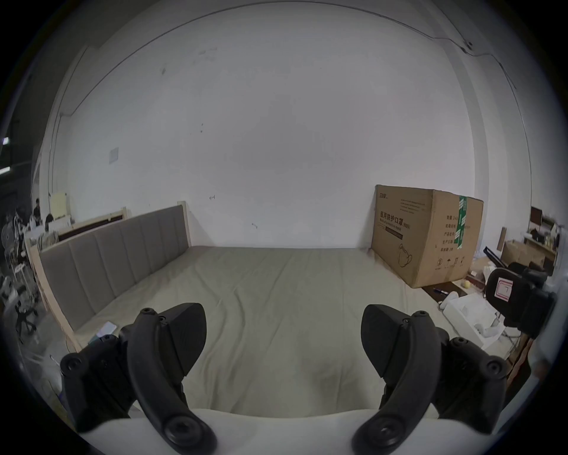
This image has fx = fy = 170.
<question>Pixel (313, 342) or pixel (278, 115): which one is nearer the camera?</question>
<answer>pixel (313, 342)</answer>
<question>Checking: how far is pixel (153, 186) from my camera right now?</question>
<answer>123 cm</answer>
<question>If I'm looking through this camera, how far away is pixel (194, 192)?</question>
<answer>124 cm</answer>
